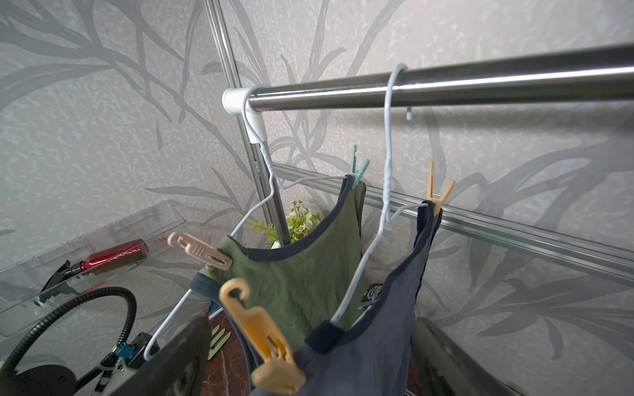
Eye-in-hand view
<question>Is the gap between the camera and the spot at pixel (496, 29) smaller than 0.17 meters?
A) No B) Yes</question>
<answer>A) No</answer>
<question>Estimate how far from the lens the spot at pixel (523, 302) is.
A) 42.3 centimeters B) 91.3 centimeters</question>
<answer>A) 42.3 centimeters</answer>
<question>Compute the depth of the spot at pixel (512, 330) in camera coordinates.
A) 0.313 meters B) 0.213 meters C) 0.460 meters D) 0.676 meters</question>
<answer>C) 0.460 meters</answer>
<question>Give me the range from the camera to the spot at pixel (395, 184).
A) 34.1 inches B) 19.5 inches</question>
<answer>B) 19.5 inches</answer>
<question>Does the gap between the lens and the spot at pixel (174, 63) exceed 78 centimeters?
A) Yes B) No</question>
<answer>B) No</answer>
